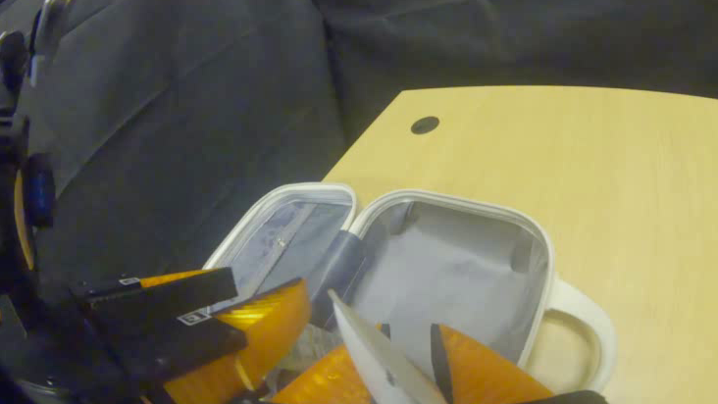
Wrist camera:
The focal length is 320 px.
camera depth of the surface at (206, 197) (inches): 30
measured depth of the surface at (658, 98) (inches): 12
straight-line distance the surface at (593, 59) to the surface at (360, 178) (inches): 21
